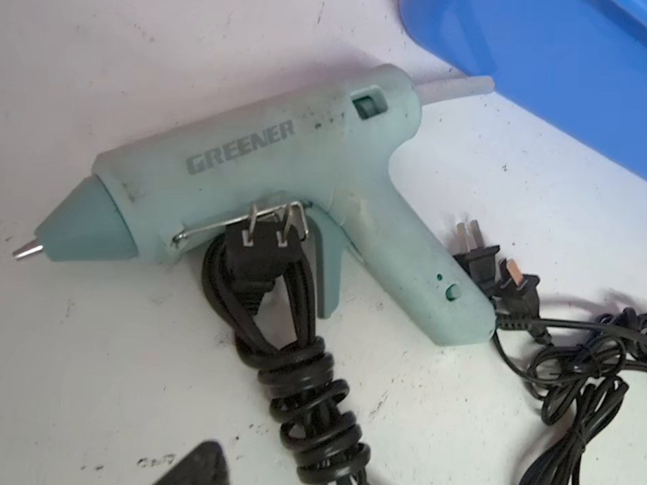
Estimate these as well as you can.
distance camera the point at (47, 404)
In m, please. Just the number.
0.193
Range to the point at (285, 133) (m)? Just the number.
0.199
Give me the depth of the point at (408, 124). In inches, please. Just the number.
8.9
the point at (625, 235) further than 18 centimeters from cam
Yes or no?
yes
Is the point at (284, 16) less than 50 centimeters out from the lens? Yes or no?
yes
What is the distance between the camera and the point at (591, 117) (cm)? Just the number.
27.1
